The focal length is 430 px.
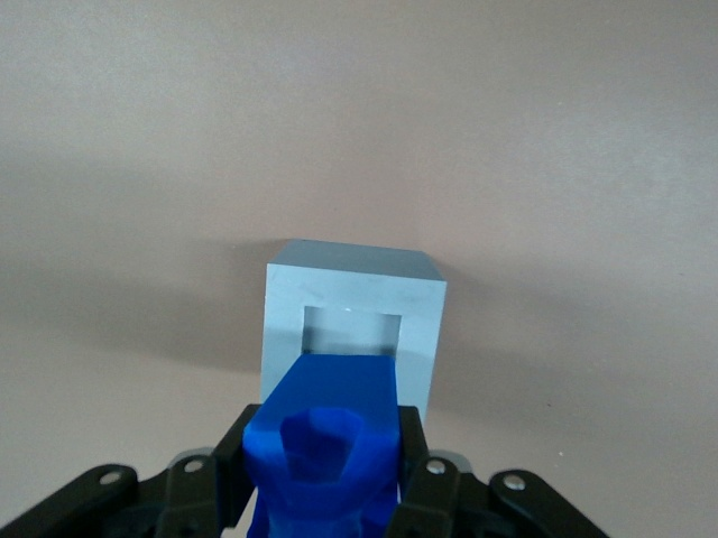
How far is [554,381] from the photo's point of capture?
319mm

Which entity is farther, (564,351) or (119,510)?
(564,351)

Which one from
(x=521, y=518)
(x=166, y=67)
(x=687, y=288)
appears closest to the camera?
(x=521, y=518)

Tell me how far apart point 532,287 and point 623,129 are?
118 mm

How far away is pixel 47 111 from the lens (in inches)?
10.38

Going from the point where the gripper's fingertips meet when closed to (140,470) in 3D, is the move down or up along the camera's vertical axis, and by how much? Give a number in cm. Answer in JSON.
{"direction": "down", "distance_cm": 9.8}

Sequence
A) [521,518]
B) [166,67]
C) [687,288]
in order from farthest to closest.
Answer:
[687,288] → [166,67] → [521,518]

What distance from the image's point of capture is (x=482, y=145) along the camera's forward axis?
0.914 ft

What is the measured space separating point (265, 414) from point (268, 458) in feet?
0.053

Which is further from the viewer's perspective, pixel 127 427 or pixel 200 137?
pixel 127 427

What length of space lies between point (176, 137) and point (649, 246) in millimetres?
324

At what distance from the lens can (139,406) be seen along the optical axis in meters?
0.311

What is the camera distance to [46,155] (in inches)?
10.61

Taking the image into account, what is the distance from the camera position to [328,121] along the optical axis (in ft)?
0.892

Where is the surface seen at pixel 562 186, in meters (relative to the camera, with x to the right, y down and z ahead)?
(0.132, -0.055, 0.287)

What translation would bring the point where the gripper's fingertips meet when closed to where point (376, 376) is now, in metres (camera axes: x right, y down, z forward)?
(0.015, -0.009, 0.025)

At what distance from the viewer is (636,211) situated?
292mm

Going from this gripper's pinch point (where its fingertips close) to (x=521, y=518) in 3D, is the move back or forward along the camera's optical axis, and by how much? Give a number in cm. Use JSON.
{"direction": "back", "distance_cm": 6.3}

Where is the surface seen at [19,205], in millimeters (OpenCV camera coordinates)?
(-222, -41, 276)

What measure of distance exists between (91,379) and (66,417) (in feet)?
0.122

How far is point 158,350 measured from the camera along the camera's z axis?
30.2 cm

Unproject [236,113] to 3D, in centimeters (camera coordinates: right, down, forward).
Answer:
(-8.0, -9.7, 26.9)

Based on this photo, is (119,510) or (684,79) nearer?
(119,510)

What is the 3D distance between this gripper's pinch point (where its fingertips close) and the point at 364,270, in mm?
86

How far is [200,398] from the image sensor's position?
1.021ft

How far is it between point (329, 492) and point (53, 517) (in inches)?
2.62

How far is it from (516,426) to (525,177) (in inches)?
7.28
